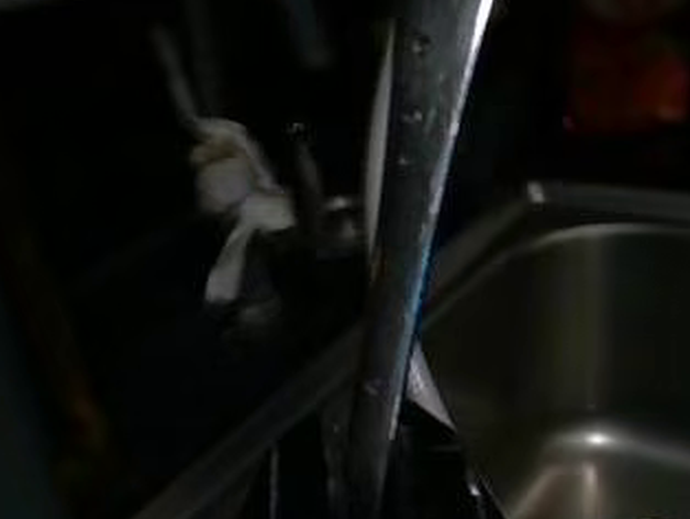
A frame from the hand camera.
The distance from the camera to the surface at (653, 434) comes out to 60 cm.
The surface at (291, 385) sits 45 cm from the camera.
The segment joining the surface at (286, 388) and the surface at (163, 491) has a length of 9 cm.
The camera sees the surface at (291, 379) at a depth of 46 cm.
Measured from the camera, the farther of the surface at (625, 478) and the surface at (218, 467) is the surface at (625, 478).
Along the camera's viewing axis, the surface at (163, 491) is 40 cm out.
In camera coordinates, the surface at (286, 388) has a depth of 45 cm.
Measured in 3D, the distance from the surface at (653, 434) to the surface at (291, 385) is 28 cm.
